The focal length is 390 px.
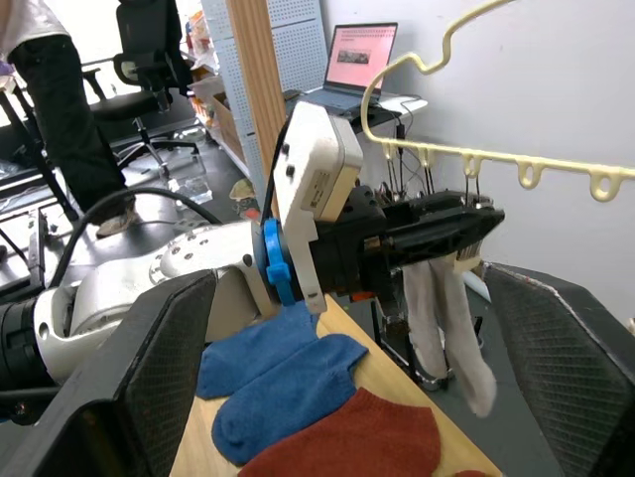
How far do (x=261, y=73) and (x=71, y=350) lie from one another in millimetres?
405

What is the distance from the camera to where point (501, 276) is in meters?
0.097

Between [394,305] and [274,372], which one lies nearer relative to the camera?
[394,305]

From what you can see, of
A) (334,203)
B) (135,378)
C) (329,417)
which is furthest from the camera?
(329,417)

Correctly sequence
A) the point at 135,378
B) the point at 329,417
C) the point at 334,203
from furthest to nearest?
1. the point at 329,417
2. the point at 334,203
3. the point at 135,378

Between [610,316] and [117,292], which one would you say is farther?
[117,292]

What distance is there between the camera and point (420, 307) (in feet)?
0.920

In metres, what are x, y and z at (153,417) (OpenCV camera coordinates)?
(-0.029, 0.032, 0.067)

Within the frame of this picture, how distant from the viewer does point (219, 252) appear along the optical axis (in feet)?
0.707

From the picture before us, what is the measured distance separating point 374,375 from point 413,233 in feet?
0.770

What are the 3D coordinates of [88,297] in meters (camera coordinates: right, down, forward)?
(-0.126, 0.033, 0.210)

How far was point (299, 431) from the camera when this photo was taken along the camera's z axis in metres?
0.355

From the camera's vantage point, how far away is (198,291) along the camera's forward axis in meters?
0.092

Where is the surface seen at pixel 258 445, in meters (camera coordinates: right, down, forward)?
(-0.055, 0.190, 0.349)

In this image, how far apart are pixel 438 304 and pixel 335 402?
16.7 centimetres

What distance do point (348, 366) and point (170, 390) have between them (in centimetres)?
35.1

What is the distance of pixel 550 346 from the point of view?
77 mm

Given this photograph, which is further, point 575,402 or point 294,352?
point 294,352

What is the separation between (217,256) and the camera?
21.4cm

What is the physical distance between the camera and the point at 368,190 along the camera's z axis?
9.15 inches

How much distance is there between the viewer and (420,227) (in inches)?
8.53

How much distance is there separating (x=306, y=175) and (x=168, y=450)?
0.409 ft

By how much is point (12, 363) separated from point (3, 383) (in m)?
0.011
